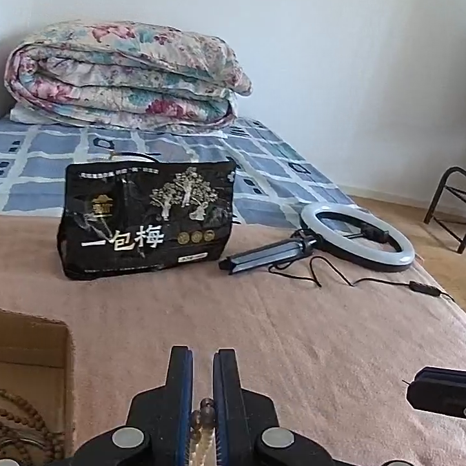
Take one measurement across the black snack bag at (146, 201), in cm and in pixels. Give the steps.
Physical span ≈ 14.6 cm
Edge pixels: (146, 161), (147, 271)
Span in the image = √((147 − 146)² + (271 − 161)²) = 110 px
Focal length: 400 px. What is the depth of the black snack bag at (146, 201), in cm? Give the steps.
Distance = focal length × physical span ÷ span in the image = 400 × 14.6 ÷ 110 = 53.1 cm
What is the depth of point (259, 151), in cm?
125.0
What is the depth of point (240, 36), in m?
1.488
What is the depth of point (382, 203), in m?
2.079
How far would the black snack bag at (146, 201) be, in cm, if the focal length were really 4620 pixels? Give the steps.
Distance = focal length × physical span ÷ span in the image = 4620 × 14.6 ÷ 110 = 613.2 cm
